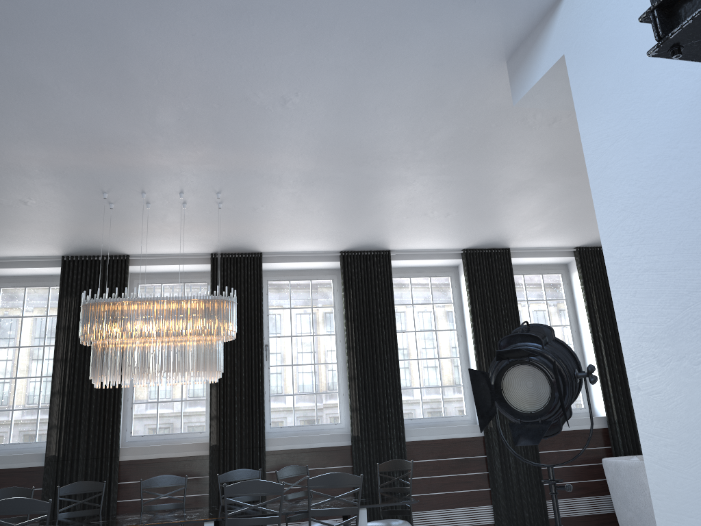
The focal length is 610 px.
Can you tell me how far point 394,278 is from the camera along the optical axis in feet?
25.5

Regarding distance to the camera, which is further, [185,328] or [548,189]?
[548,189]

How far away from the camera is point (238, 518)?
435cm

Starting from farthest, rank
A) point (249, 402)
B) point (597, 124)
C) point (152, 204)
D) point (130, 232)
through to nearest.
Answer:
point (249, 402) > point (130, 232) > point (152, 204) > point (597, 124)

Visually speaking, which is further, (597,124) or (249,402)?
(249,402)

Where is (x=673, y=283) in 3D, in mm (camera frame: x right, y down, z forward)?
(1270, 177, 2382)

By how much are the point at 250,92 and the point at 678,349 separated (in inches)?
109

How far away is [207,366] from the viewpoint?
16.2 ft

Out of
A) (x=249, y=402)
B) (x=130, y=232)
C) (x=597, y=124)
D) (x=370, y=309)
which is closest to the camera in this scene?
(x=597, y=124)

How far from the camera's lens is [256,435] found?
259 inches

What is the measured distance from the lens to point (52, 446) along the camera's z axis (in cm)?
626

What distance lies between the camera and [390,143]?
466 cm

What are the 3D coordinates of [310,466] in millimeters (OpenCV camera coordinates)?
(-436, 2483, 6605)

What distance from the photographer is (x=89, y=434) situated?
6.34 m

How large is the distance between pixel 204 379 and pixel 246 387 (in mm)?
1867

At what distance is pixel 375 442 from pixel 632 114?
508cm

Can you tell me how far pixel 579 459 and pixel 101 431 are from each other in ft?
17.5

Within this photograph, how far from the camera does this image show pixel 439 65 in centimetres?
369

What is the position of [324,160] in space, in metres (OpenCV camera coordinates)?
(-0.21, -0.63, 4.88)

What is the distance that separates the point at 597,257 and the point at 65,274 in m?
6.46

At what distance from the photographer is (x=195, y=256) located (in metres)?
7.06

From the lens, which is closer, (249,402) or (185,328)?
(185,328)

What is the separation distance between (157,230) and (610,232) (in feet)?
15.4
